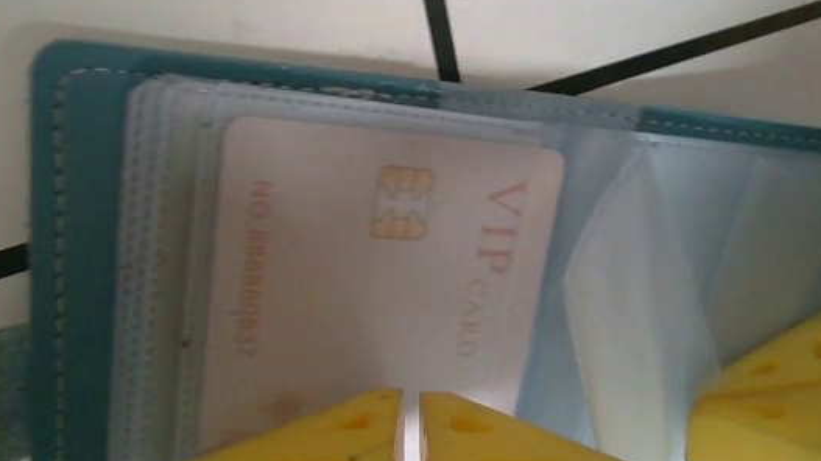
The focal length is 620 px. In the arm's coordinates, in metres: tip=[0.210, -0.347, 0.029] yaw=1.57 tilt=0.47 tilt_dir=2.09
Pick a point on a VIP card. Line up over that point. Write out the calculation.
VIP card: at (360, 270)
Going straight down, the gripper lands at: (392, 392)
Offset right in the picture ≈ -0.005 m
Offset up in the picture ≈ 0.022 m
Picture right, in the arm's axes = (cos(yaw), sin(yaw)) = (cos(1.57), sin(1.57)) = (0.001, 1.000)
Picture up, in the arm's axes = (-sin(yaw), cos(yaw)) = (-1.000, 0.001)
Move = offset right × picture right + offset up × picture up = -0.005 × (0.001, 1.000) + 0.022 × (-1.000, 0.001) = (-0.022, -0.005) m
New position = tip + move = (0.210, -0.347) + (-0.022, -0.005) = (0.188, -0.352) m
Length of the move = √((-0.022)² + (-0.005)²) = 0.023 m
Already lined up (within 0.02 m)? 0.023 ≥ 0.02, so no
